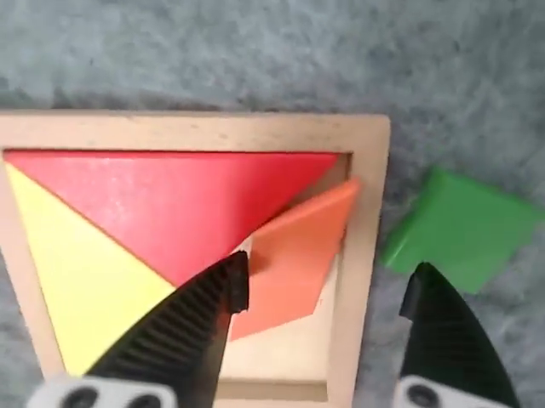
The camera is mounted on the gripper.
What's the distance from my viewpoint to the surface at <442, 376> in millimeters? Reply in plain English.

Close to 79 mm.

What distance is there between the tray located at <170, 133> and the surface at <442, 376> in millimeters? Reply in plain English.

Roughly 93 mm.

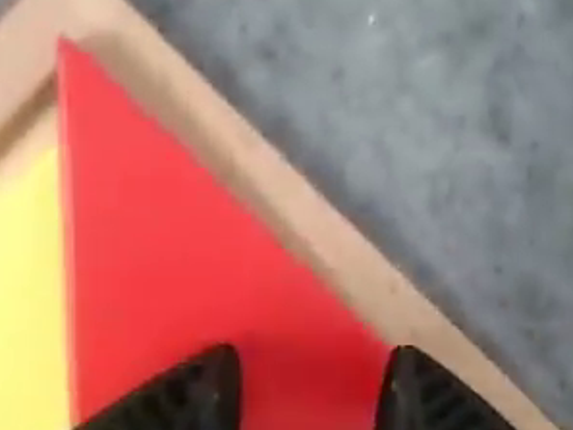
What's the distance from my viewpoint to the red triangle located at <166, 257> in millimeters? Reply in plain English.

Close to 125 mm.

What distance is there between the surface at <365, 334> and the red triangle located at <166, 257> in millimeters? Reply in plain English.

Roughly 32 mm.

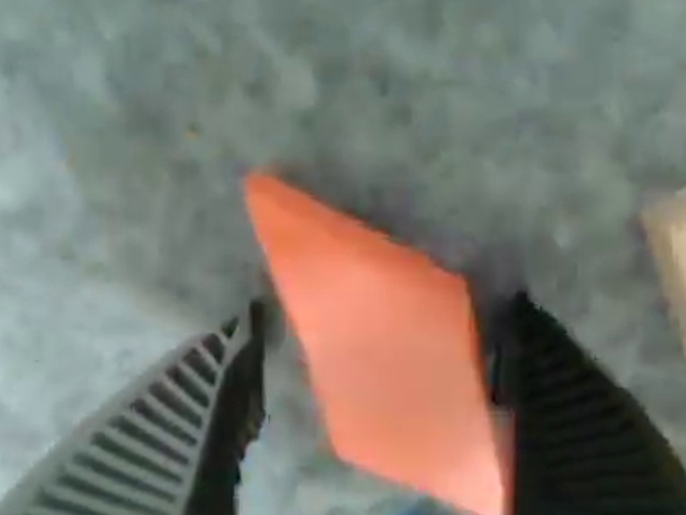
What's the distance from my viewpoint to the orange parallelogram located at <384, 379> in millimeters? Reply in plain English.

Close to 110 mm.

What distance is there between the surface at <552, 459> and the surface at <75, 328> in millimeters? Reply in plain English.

Roughly 71 mm.

